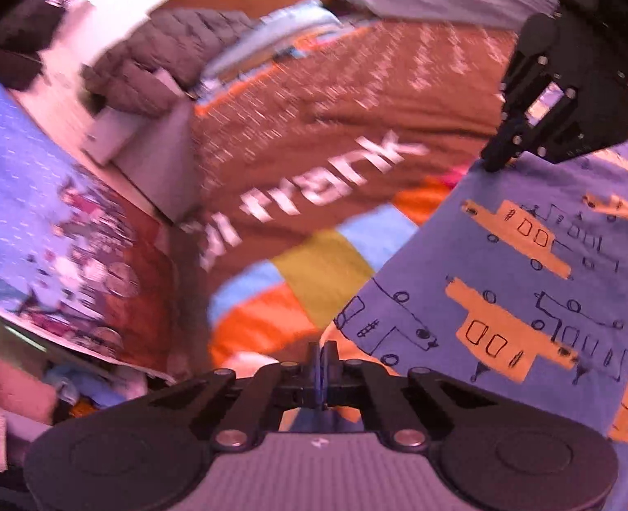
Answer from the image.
depth of the point at 193,253 Around 108.5 cm
Find the real distance, not the image one, between the point at 113,287 and the point at 489,169. Around 76.2 cm
Depth reading at the point at 436,344? Around 16.4 cm
Can you tell how far the point at 113,287 is from the camera? Around 61.7 cm
Find the distance between the point at 134,328 and the camera. Around 63.2 cm
What is the distance between the point at 567,402 and the point at 134,328, measured point to point? Around 78.7 cm
Estimate the distance from the camera to the point at 489,169. Around 23.1 cm
